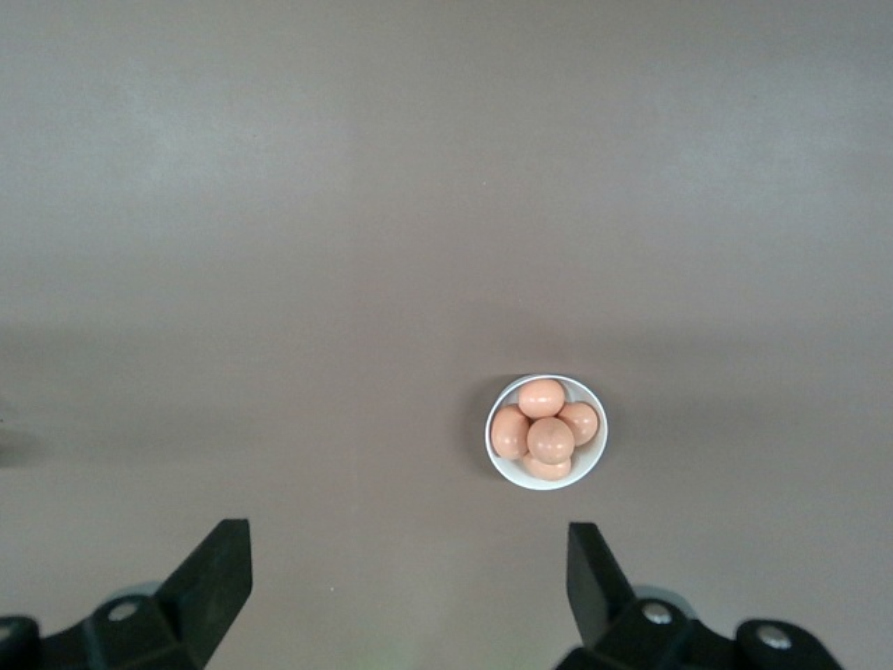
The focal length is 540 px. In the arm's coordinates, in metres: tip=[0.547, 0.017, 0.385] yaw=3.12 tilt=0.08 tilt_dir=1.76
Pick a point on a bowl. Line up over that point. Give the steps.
Bowl: pixel (496, 455)
Where the gripper would land: (428, 324)
Offset right in the image ~ 0.065 m
Offset up in the image ~ -0.126 m
Image right, in the arm's axes = (cos(yaw), sin(yaw)) = (cos(3.12), sin(3.12)) = (-1.000, 0.022)
Image up, in the arm's axes = (-sin(yaw), cos(yaw)) = (-0.022, -1.000)
Move = offset right * image right + offset up * image up = 0.065 * (-1.000, 0.022) + (-0.126) * (-0.022, -1.000) = (-0.062, 0.127) m
New position = tip + move = (0.547, 0.017) + (-0.062, 0.127) = (0.485, 0.144) m
Distance to move = sqrt((-0.062)**2 + 0.127**2) = 0.141 m
Lined up to begin with (within 0.02 m)? 0.141 >= 0.02, so no
